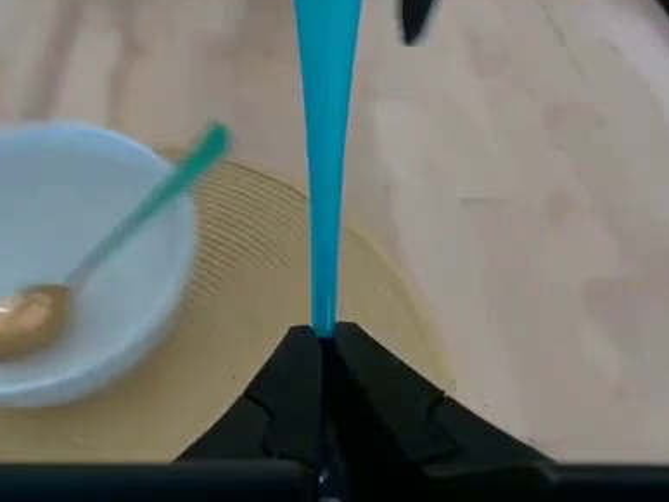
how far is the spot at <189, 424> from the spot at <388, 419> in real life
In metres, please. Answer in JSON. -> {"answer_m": 0.224}
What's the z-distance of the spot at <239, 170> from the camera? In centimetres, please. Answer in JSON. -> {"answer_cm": 37.1}
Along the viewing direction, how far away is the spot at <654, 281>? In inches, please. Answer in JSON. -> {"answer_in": 14.3}
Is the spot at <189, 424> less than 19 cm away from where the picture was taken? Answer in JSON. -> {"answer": false}
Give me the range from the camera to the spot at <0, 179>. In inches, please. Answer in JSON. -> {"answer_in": 10.8}
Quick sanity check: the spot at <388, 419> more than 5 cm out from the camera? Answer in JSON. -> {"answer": true}
